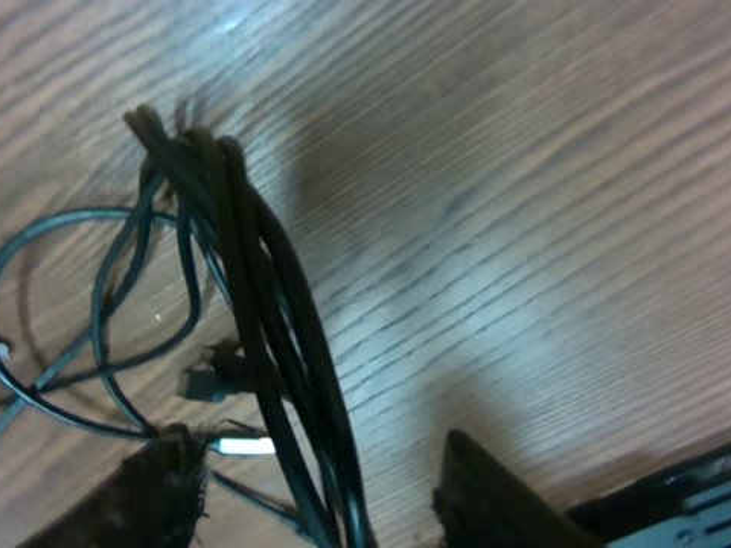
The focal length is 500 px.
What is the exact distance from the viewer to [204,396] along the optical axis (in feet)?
0.722

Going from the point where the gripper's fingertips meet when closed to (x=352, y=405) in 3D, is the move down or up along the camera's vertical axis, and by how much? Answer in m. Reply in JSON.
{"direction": "down", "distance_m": 0.033}

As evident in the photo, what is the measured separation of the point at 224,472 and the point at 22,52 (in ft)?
0.722

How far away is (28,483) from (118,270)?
148 millimetres

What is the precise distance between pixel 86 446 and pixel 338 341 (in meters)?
0.149

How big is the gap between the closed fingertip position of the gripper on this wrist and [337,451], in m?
0.002

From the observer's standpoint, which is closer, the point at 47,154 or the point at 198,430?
the point at 47,154

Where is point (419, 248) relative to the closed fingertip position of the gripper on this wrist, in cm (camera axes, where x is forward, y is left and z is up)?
(12.7, -3.1, 4.6)

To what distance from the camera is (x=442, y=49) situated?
0.189 meters

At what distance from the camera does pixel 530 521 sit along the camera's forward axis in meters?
0.062

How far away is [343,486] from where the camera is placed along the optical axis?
9.8cm

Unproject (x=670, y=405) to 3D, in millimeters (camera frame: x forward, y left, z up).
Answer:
(270, -160, -69)

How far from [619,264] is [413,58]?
0.132 meters

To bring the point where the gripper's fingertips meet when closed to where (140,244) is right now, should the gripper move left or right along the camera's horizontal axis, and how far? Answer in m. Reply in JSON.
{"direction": "left", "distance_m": 0.090}

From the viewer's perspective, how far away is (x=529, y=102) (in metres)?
0.200

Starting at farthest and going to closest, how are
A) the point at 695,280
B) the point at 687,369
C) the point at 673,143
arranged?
the point at 687,369 → the point at 695,280 → the point at 673,143

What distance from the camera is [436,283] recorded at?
0.753 feet

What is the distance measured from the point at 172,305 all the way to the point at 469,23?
6.74 inches

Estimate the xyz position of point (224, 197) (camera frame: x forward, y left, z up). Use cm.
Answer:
(9.9, 2.9, 1.6)

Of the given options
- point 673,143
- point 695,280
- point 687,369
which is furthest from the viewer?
point 687,369

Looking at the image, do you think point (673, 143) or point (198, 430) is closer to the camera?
point (673, 143)

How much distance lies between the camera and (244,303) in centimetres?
8.9

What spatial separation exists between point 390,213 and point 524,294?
0.075m

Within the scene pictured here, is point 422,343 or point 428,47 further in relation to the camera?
point 422,343

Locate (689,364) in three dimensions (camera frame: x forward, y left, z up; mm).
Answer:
(260, -162, -46)

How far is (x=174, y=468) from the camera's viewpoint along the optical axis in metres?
0.073

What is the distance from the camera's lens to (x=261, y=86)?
188mm
